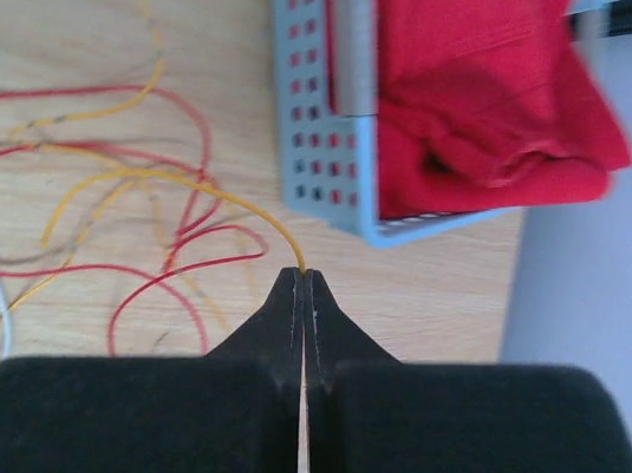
pixel [282, 69] or pixel [72, 225] nearer to camera
Pixel [72, 225] sits closer.
Measured from the camera, is pixel [436, 117] farther than pixel [154, 129]?
yes
Please tell me the depth of pixel [108, 273] as seen from the camera.
I'd estimate 22.7 cm.
Which is the more faraway one, pixel [312, 30] or pixel [31, 190]?
Pixel [312, 30], it's more distant.
